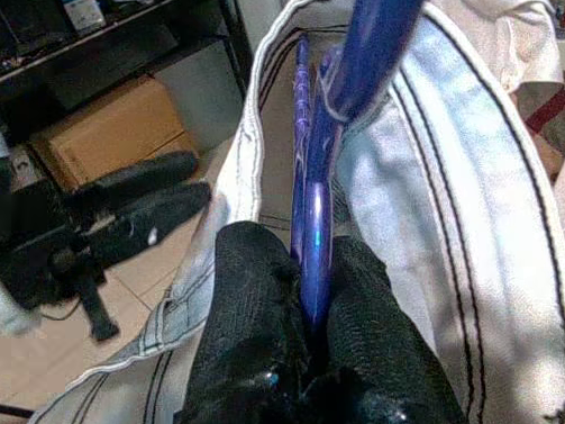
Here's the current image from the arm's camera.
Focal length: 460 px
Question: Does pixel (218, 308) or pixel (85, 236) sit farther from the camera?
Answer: Pixel (85, 236).

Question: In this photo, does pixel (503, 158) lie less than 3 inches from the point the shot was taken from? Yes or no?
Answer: No.

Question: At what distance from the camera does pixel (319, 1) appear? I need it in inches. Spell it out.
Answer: Five inches.

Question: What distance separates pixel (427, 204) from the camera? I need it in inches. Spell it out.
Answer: Five inches.

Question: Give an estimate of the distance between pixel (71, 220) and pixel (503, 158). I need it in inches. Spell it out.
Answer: Eight inches.

